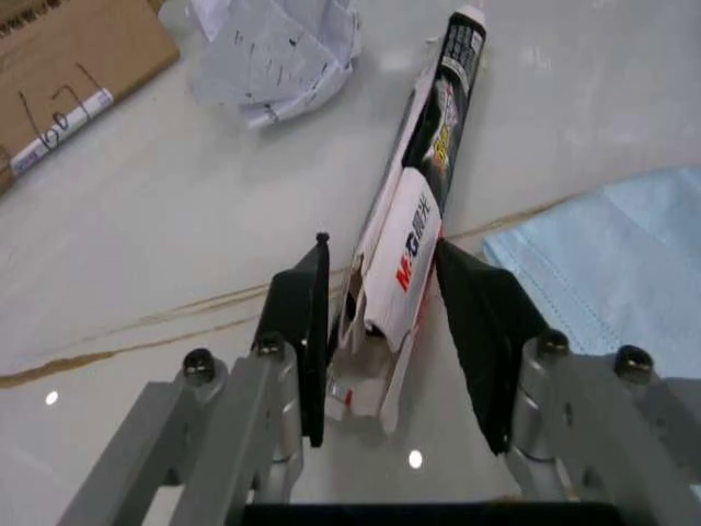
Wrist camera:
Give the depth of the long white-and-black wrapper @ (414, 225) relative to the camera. Roughly 143 mm
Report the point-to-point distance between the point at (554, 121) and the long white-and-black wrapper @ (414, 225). Roughly 91 mm
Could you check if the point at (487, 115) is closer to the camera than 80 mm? Nope
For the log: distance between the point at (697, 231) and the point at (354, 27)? Roughly 172 mm
